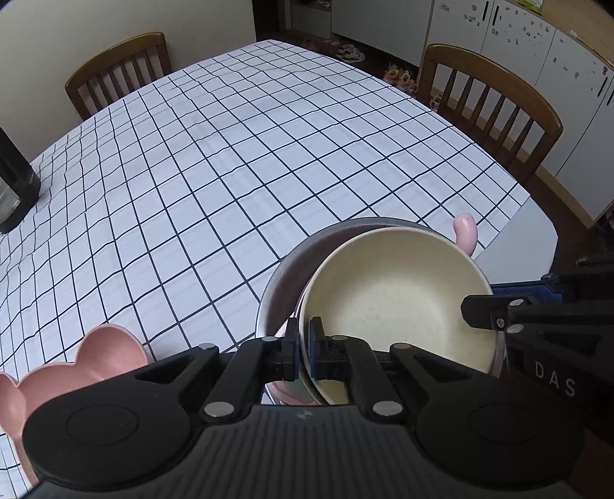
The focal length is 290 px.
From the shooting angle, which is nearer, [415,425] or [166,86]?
[415,425]

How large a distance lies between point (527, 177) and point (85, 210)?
1.01 m

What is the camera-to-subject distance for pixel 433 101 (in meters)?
1.59

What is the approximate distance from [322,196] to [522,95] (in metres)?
0.70

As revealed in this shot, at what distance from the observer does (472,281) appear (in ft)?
0.49

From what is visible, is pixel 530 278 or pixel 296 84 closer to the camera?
pixel 530 278

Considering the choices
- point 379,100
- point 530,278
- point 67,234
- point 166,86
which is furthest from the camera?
point 166,86

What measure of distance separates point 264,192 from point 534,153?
0.74 metres

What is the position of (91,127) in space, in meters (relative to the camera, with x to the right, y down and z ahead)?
(-0.447, -0.269, 0.436)

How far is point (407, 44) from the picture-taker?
160.2 cm

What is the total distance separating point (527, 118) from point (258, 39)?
2.56 m

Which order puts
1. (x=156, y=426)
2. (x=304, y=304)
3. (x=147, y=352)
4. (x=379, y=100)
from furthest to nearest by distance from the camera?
(x=379, y=100)
(x=147, y=352)
(x=304, y=304)
(x=156, y=426)

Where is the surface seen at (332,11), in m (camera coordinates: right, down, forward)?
(0.250, -2.160, 1.860)

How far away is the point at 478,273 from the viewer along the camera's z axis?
14.4cm

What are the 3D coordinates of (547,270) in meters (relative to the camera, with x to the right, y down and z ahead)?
(0.301, 0.019, 0.262)

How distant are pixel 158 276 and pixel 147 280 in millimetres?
13

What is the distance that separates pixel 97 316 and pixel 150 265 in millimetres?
87

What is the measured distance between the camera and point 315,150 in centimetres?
35.6

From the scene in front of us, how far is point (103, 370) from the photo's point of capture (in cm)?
17.8

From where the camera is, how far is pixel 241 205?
0.31 metres

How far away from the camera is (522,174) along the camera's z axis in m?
0.63

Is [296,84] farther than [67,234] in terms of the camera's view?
Yes

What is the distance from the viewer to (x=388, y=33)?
65.05 inches
